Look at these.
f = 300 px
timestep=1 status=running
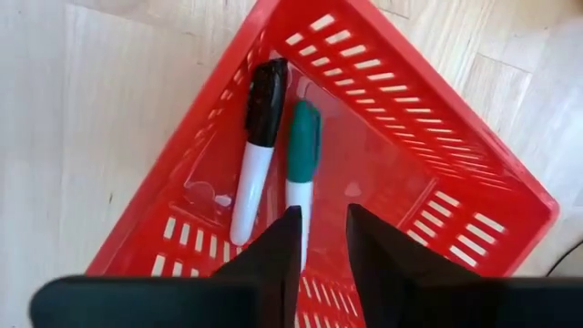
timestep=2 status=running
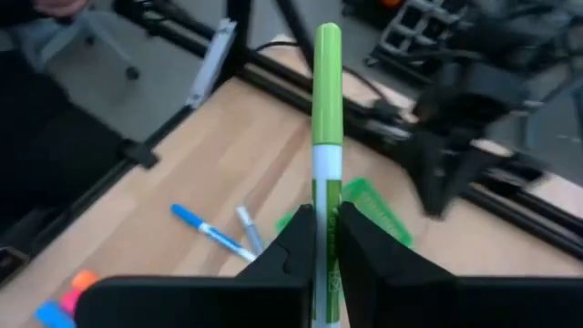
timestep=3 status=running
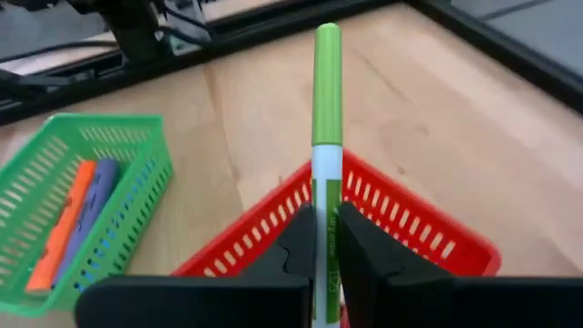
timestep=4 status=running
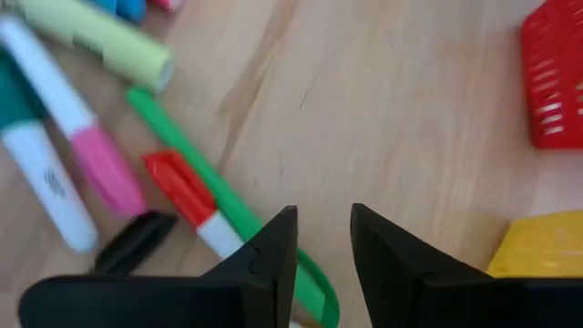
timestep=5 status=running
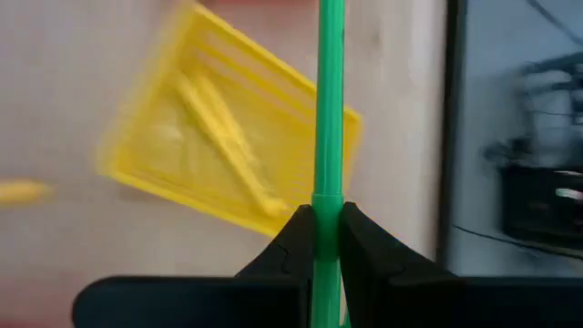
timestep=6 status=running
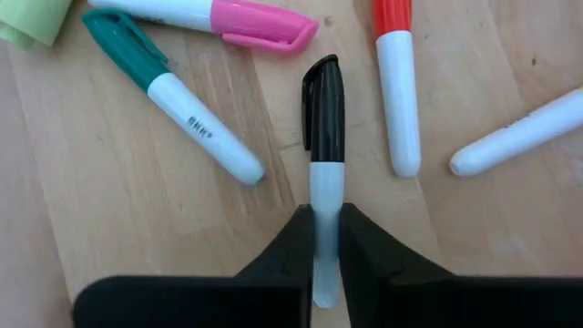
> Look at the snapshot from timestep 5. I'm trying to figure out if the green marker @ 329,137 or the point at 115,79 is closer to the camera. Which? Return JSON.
{"result": "green marker @ 329,137"}
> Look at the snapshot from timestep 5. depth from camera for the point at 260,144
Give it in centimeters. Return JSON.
{"result_cm": 25}
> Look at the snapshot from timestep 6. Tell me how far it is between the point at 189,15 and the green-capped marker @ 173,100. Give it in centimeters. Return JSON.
{"result_cm": 3}
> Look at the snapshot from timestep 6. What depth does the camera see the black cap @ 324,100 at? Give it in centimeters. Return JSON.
{"result_cm": 9}
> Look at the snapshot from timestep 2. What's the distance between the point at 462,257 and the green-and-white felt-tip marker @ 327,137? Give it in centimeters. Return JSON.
{"result_cm": 43}
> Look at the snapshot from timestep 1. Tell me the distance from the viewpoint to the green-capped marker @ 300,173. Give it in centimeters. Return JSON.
{"result_cm": 14}
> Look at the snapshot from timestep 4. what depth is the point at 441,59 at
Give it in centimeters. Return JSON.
{"result_cm": 18}
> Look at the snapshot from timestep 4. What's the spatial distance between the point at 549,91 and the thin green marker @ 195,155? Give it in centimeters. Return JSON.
{"result_cm": 21}
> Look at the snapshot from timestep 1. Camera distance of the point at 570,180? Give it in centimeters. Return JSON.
{"result_cm": 23}
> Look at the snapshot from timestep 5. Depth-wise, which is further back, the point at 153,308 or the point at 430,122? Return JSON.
{"result": "point at 430,122"}
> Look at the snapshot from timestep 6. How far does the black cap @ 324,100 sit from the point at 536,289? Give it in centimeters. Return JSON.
{"result_cm": 7}
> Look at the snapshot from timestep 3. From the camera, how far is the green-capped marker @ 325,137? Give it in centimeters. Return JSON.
{"result_cm": 10}
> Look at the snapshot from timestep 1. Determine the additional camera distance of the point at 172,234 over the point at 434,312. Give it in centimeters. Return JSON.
{"result_cm": 8}
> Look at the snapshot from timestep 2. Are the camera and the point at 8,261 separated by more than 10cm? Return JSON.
{"result": true}
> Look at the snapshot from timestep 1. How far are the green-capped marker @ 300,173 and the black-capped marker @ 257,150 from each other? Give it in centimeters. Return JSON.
{"result_cm": 2}
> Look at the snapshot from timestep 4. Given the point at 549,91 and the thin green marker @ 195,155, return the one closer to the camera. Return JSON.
{"result": "thin green marker @ 195,155"}
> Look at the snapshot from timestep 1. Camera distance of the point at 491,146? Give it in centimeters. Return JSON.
{"result_cm": 11}
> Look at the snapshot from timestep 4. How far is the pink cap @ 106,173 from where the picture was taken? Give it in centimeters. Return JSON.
{"result_cm": 11}
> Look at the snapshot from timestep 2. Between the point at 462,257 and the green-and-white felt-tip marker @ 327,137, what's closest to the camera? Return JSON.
{"result": "green-and-white felt-tip marker @ 327,137"}
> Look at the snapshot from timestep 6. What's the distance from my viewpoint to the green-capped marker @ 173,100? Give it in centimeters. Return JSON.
{"result_cm": 9}
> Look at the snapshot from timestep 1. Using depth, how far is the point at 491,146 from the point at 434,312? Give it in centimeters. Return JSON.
{"result_cm": 8}
